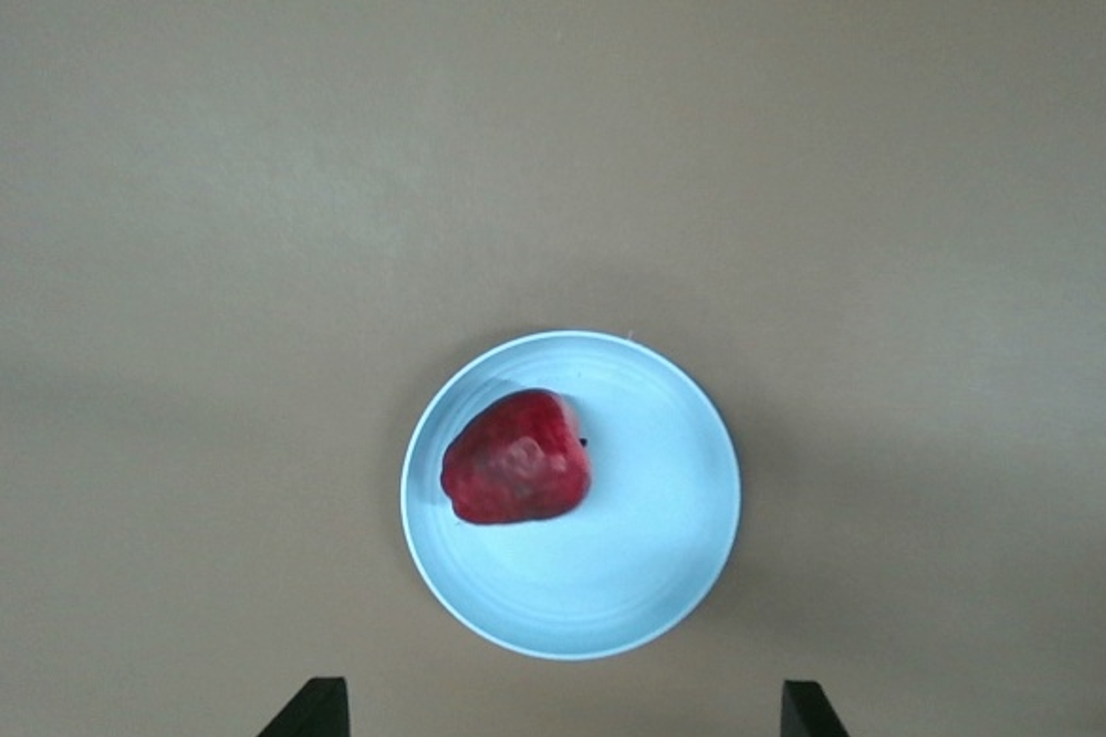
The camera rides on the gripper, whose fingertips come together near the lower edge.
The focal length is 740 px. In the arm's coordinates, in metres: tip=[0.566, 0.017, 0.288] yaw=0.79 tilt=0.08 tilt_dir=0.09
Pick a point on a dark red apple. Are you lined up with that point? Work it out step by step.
Dark red apple: at (515, 467)
Going straight down, the gripper lands at: (565, 504)
Error right in the picture ≈ -0.025 m
Error up in the picture ≈ 0.022 m
Picture right, in the arm's axes = (cos(yaw), sin(yaw)) = (cos(0.79), sin(0.79)) = (0.704, 0.710)
Picture up, in the arm's axes = (-sin(yaw), cos(yaw)) = (-0.710, 0.704)
Move = error right · picture right + error up · picture up = -0.025 · (0.704, 0.710) + 0.022 · (-0.710, 0.704) = (-0.033, -0.002) m
New position = tip + move = (0.566, 0.017) + (-0.033, -0.002) = (0.533, 0.015) m
Distance to move = √((-0.033)² + (-0.002)²) = 0.033 m
Lined up (within 0.02 m)? 0.033 ≥ 0.02, so no
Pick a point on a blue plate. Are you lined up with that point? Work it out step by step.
Blue plate: at (581, 584)
Going straight down, the gripper lands at: (565, 504)
Error right in the picture ≈ 0.009 m
Error up in the picture ≈ -0.063 m
Picture right, in the arm's axes = (cos(yaw), sin(yaw)) = (cos(0.79), sin(0.79)) = (0.704, 0.710)
Picture up, in the arm's axes = (-sin(yaw), cos(yaw)) = (-0.710, 0.704)
Move = error right · picture right + error up · picture up = 0.009 · (0.704, 0.710) + (-0.063) · (-0.710, 0.704) = (0.051, -0.038) m
New position = tip + move = (0.566, 0.017) + (0.051, -0.038) = (0.617, -0.021) m
Distance to move = √(0.051² + (-0.038)²) = 0.064 m
Lined up (within 0.02 m)? 0.064 ≥ 0.02, so no
